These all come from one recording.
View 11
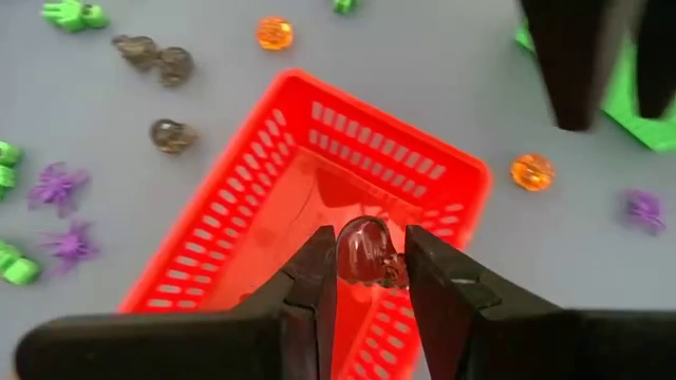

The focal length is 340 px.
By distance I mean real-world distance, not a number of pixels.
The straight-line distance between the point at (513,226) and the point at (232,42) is 8.8 inches.
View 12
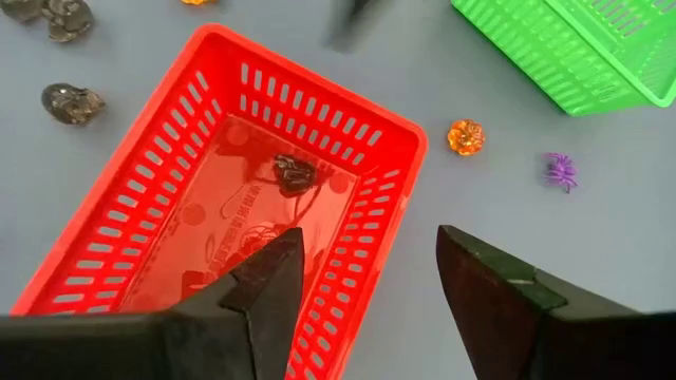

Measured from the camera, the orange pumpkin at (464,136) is 8.7 inches away.
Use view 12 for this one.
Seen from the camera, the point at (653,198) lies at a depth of 10.0 inches.
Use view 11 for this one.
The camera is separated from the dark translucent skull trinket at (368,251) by 3.8 inches.
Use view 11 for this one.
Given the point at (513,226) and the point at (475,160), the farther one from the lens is the point at (513,226).
